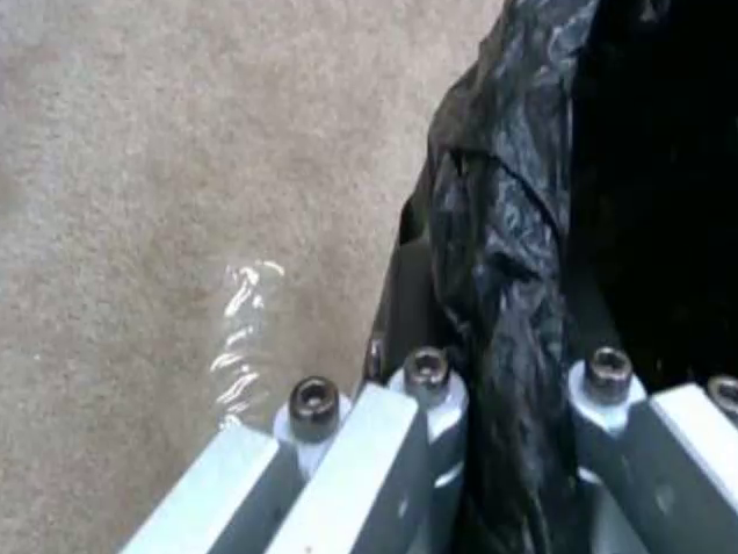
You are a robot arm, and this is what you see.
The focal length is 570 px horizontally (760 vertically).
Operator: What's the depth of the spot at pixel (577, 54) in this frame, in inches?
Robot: 4.4 inches
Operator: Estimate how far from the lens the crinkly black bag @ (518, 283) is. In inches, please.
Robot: 3.8 inches
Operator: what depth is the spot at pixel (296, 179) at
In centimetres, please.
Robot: 48.4 centimetres
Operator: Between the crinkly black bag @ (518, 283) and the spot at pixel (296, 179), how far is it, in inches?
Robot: 15.8 inches
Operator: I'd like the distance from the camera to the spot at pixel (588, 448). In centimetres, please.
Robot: 8.9 centimetres
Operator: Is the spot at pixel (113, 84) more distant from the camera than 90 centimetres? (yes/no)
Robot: no
